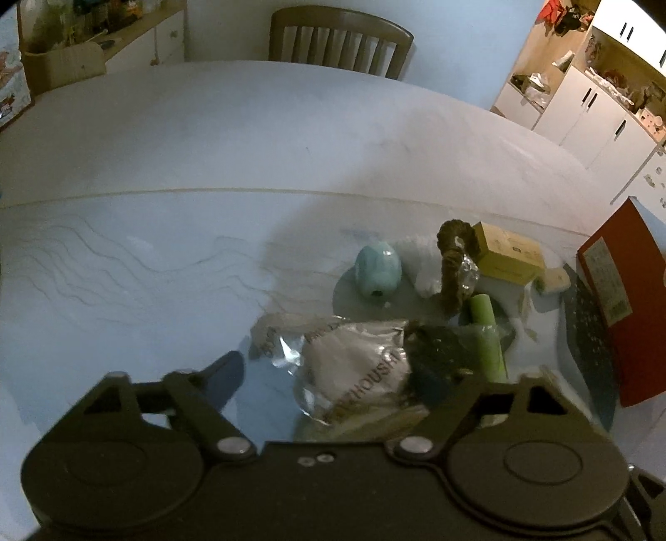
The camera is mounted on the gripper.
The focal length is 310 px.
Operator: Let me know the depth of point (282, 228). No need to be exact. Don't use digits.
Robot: nine inches
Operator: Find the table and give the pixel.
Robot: (208, 146)
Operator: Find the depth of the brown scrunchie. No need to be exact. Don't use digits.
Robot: seven inches
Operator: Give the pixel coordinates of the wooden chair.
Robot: (339, 42)
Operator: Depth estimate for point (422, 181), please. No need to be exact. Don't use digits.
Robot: eleven inches
